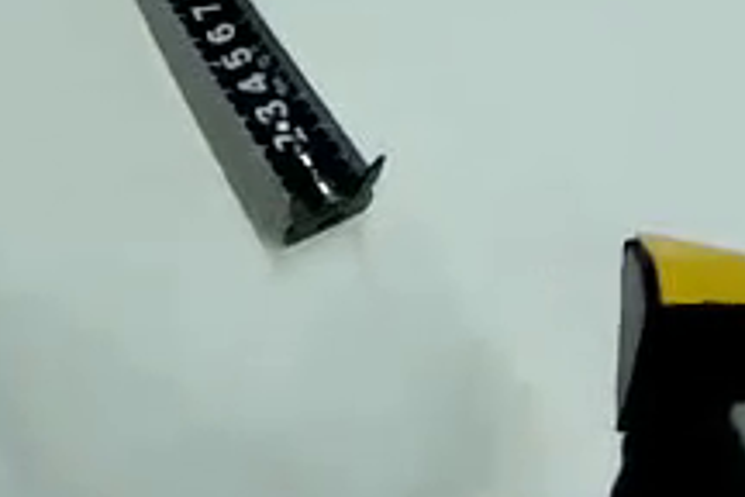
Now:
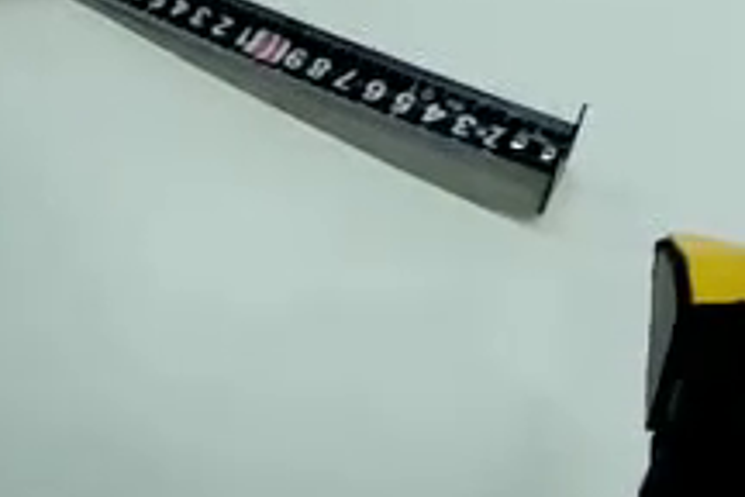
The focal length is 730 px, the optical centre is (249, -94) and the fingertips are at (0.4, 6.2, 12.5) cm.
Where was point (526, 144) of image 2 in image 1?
[311, 165]
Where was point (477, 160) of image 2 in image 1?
[252, 157]
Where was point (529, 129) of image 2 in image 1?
[326, 150]
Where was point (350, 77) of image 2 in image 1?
[210, 9]
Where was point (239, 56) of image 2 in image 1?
out of view
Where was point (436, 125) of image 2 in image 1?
[244, 98]
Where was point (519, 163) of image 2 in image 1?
[283, 182]
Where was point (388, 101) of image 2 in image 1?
[223, 50]
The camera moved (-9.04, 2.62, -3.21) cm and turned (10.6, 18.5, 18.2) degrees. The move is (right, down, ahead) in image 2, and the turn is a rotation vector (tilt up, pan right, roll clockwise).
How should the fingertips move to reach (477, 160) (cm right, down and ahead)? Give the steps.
Same point in image 1: (252, 157)
Lens distortion: large, but it mostly cancels out here
Without the rotation = (252, 157) rotated by (-10.6, -18.5, -18.2) degrees = (116, 356)
Parallax in x = 116 − 477 = -361 px
Pixels from centre = 116 − 249 = -133 px
Depth = (focal length × move right − pixels from centre × move ahead) ÷ parallax = (730 × (-9.04) − (-133) × (-3.21)) ÷ (-361) = (-6599.2 − 426.93) ÷ (-361) = -7026.13 ÷ (-361) = 19.5 cm
Right of the camera ≈ 6.6 cm
Down from the camera ≈ 7.4 cm
Offset = (right, down, depth) − fingertips = (6.6, 7.4, 19.5) − (0.4, 6.2, 12.5) = (6.2, 1.2, 7.0) cm
Between the fingers? no
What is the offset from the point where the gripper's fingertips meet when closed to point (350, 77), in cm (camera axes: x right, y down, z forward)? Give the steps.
Same point in image 1: (210, 9)
Lens distortion: small
Without the rotation = (210, 9) rotated by (-10.6, -18.5, -18.2) degrees = (19, 211)
Parallax in x = 19 − 350 = -331 px
Pixels from centre = 19 − 249 = -230 px
Depth = (focal length × move right − pixels from centre × move ahead) ÷ parallax = (730 × (-9.04) − (-230) × (-3.21)) ÷ (-331) = (-6599.2 − 738.3) ÷ (-331) = -7337.5 ÷ (-331) = 22.2 cm
Right of the camera = (x − centre x) × depth ÷ focal length = (350 − 249) × 22.2 ÷ 730 = 3.1 cm
Down from the camera = (y − centre y) × depth ÷ focal length = (77 − (-94)) × 22.2 ÷ 730 = 5.2 cm
Offset = (right, down, depth) − fingertips = (3.1, 5.2, 22.2) − (0.4, 6.2, 12.5) = (2.7, -1.0, 9.7) cm
Between the fingers? no
